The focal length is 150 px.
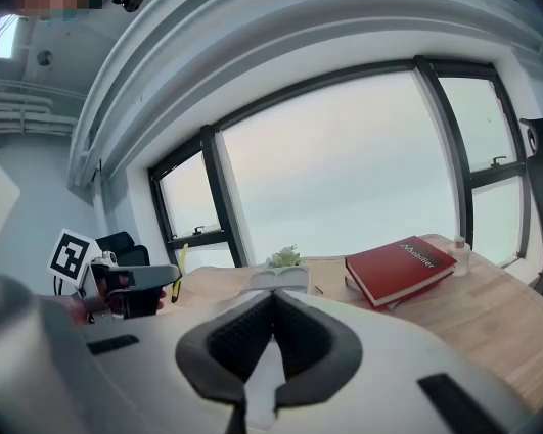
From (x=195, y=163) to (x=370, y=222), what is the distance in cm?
140.7

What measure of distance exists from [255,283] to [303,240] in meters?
0.668

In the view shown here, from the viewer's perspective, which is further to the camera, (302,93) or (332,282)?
(302,93)

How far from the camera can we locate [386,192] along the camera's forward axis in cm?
80.4

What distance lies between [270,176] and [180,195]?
0.932 meters

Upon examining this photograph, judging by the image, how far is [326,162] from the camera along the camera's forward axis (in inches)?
35.52

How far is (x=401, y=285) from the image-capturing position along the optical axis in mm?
244

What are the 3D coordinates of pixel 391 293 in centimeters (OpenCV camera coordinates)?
(23.5, 15.2, 23.9)

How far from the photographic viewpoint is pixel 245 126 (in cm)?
103.9

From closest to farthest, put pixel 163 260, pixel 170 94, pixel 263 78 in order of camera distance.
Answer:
1. pixel 263 78
2. pixel 170 94
3. pixel 163 260

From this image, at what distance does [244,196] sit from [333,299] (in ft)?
3.074

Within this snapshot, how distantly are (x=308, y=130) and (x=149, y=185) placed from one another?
164.6 centimetres

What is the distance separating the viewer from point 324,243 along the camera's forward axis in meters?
0.998

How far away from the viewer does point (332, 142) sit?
0.866 meters

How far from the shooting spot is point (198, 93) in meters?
0.759

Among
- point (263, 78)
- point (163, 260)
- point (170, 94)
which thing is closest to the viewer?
point (263, 78)

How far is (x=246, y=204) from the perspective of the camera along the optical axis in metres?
1.155

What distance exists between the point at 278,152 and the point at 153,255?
153.5 centimetres

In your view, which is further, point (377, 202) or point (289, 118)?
point (289, 118)

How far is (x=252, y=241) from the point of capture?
3.920 feet

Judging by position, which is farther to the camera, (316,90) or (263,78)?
(316,90)

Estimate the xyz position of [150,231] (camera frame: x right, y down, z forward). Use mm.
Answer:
(-1240, 148, 1353)

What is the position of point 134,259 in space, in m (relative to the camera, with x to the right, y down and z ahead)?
(-1.101, 0.345, 0.981)
